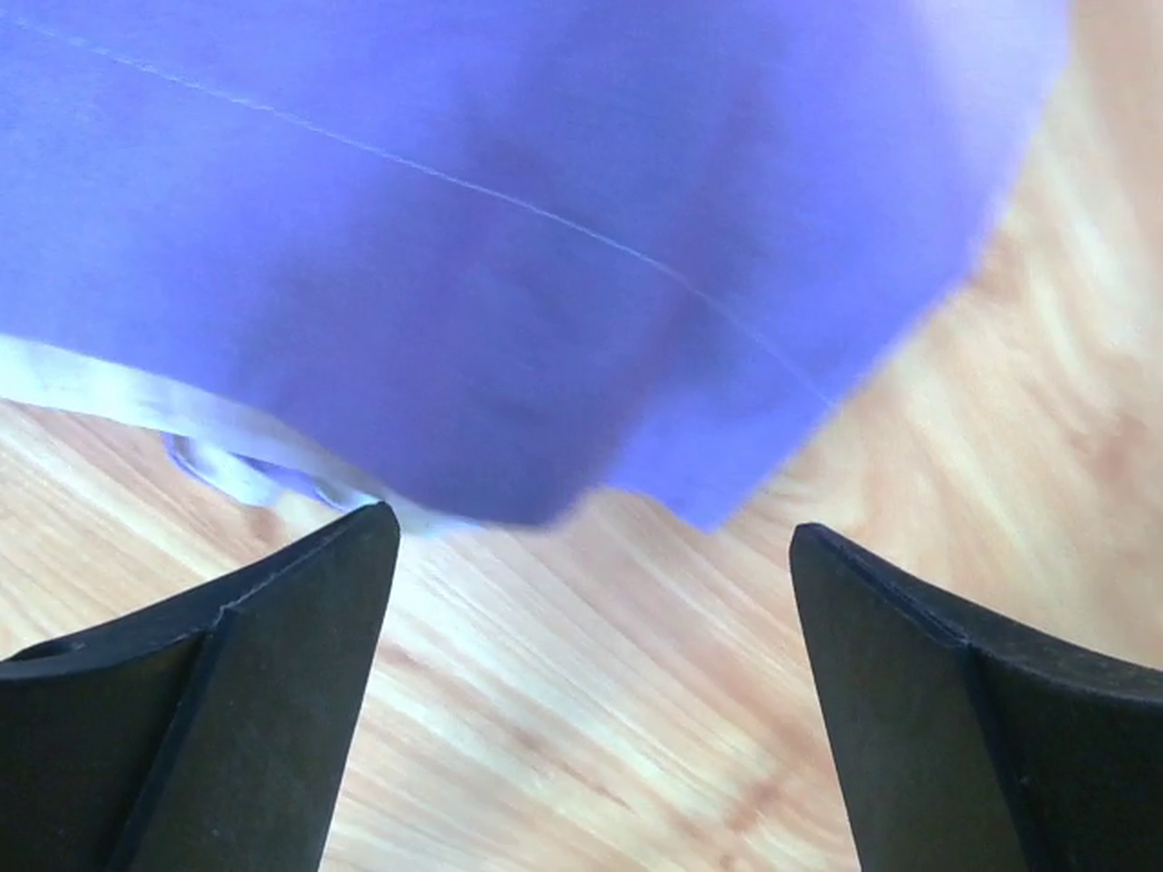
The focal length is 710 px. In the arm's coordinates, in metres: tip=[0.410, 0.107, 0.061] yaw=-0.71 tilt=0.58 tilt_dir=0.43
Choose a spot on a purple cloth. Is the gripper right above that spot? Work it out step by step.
Purple cloth: pixel (509, 238)
Going straight down, the gripper lands at: (547, 453)
Gap right in the image ~ -0.017 m
Gap up in the image ~ 0.060 m
Image right, in the arm's axes = (cos(yaw), sin(yaw)) = (cos(-0.71), sin(-0.71)) = (0.758, -0.652)
Image up, in the arm's axes = (-sin(yaw), cos(yaw)) = (0.652, 0.758)
Move = gap right * image right + gap up * image up = -0.017 * (0.758, -0.652) + 0.060 * (0.652, 0.758) = (0.026, 0.057) m
New position = tip + move = (0.410, 0.107) + (0.026, 0.057) = (0.436, 0.164) m
Distance to move = sqrt(0.026**2 + 0.057**2) = 0.063 m
Lined up (within 0.02 m)? 0.063 >= 0.02, so no
